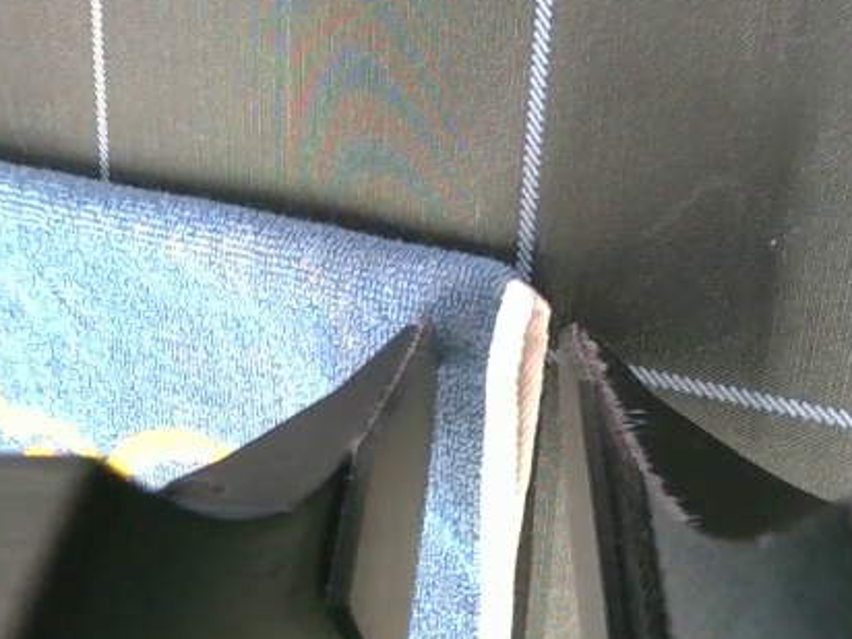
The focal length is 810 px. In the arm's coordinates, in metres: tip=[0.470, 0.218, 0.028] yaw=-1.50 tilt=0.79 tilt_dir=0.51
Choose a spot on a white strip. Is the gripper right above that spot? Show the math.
White strip: at (780, 406)
Where the gripper would land: (495, 346)
Offset right in the image ≈ 0.051 m
Offset up in the image ≈ -0.007 m
Image right, in the arm's axes = (cos(yaw), sin(yaw)) = (cos(-1.50), sin(-1.50)) = (0.071, -0.997)
Image up, in the arm's axes = (-sin(yaw), cos(yaw)) = (0.997, 0.071)
Move = offset right · image right + offset up · image up = 0.051 · (0.071, -0.997) + (-0.007) · (0.997, 0.071) = (-0.003, -0.051) m
Target = tip + move = (0.470, 0.218) + (-0.003, -0.051) = (0.467, 0.167) m
Distance to move = √((-0.003)² + (-0.051)²) = 0.051 m
Lined up (within 0.02 m)? 0.051 ≥ 0.02, so no
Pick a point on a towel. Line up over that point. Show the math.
Towel: at (36, 311)
Where the gripper would land: (495, 346)
Offset right in the image ≈ -0.128 m
Offset up in the image ≈ -0.007 m (measured parallel to the ground, though from here the point appears above the landing spot)
Image right, in the arm's axes = (cos(yaw), sin(yaw)) = (cos(-1.50), sin(-1.50)) = (0.071, -0.997)
Image up, in the arm's axes = (-sin(yaw), cos(yaw)) = (0.997, 0.071)
Move = offset right · image right + offset up · image up = -0.128 · (0.071, -0.997) + (-0.007) · (0.997, 0.071) = (-0.016, 0.127) m
Target = tip + move = (0.470, 0.218) + (-0.016, 0.127) = (0.454, 0.345) m
Distance to move = √((-0.016)² + 0.127²) = 0.128 m
Lined up already (within 0.02 m)? 0.128 ≥ 0.02, so no
